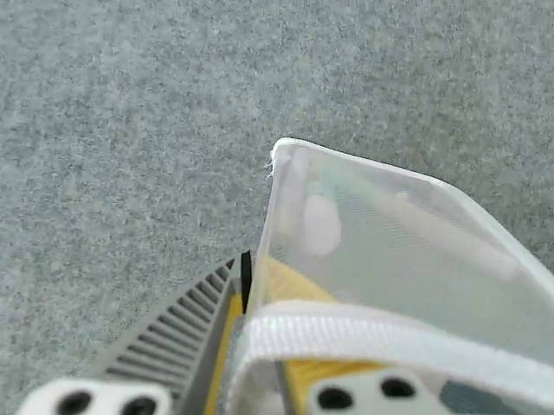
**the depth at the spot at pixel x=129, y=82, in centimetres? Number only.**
25

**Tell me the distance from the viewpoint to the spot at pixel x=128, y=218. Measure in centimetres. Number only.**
25

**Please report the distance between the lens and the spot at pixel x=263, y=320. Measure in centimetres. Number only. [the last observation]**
10

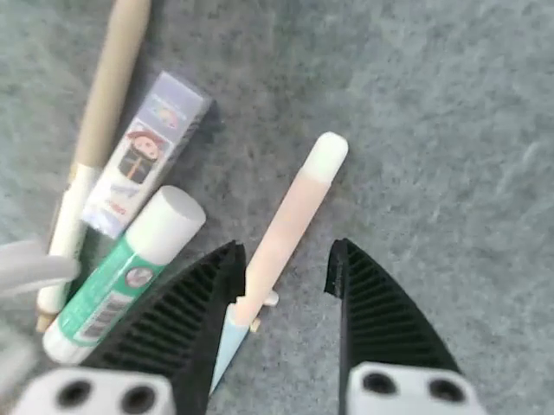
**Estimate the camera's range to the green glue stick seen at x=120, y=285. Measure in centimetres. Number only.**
14

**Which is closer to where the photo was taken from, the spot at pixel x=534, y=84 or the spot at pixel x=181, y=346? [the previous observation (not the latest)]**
spot at pixel x=181, y=346

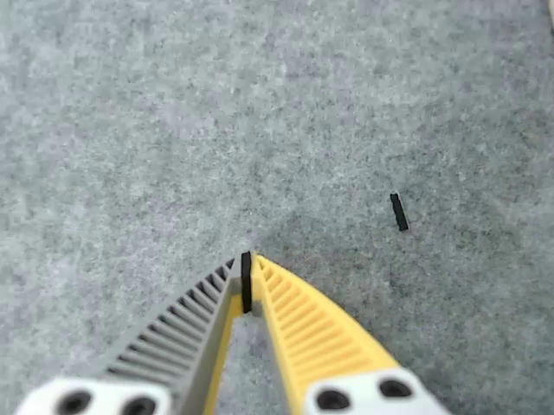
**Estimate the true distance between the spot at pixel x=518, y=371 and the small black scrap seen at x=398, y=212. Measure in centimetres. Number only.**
6

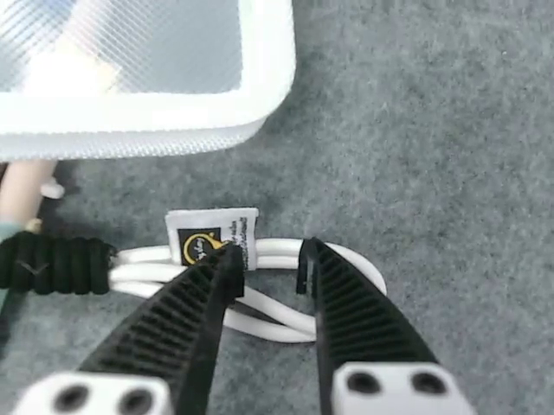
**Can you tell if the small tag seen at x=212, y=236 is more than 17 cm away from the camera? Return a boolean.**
false

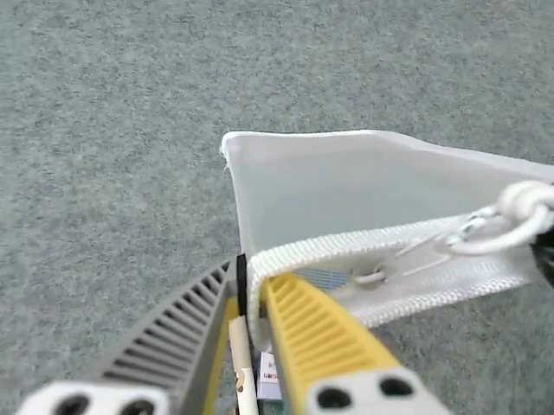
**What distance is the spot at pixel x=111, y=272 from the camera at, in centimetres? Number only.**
23

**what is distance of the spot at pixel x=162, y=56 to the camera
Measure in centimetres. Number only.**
31

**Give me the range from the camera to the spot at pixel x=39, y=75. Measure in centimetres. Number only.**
29

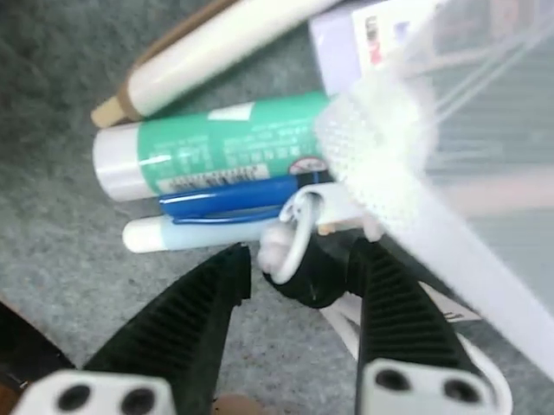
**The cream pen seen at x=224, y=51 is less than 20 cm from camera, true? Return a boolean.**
true

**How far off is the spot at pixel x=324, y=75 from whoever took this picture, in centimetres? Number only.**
9

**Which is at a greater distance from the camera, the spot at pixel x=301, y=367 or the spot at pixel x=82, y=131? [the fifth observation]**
spot at pixel x=82, y=131

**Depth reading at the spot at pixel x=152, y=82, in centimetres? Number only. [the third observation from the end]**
14

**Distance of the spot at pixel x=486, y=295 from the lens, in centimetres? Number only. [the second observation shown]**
14

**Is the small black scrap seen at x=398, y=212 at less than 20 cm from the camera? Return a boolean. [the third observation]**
true

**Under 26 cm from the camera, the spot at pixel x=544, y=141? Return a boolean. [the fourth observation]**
true

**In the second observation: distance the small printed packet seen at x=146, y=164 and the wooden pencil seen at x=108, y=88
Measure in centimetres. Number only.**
3

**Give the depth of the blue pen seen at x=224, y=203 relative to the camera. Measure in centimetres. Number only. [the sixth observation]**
11

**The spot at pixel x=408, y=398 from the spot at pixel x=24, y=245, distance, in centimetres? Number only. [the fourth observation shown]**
11

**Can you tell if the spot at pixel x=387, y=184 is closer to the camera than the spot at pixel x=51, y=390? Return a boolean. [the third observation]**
false

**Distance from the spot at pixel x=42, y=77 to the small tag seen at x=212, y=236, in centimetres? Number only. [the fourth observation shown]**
8

